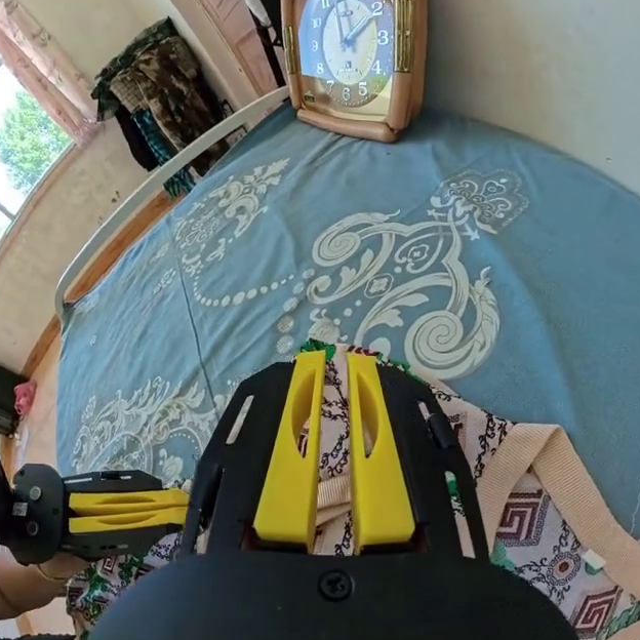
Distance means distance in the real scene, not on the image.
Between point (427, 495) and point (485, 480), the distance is 16.3 cm.
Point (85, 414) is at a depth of 43.5 cm.
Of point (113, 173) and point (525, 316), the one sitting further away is point (113, 173).
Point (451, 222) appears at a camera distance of 31.3 cm.
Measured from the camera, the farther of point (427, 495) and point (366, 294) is point (366, 294).
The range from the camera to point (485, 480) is 16.8 cm.
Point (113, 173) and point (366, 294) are 310.3 cm apart.
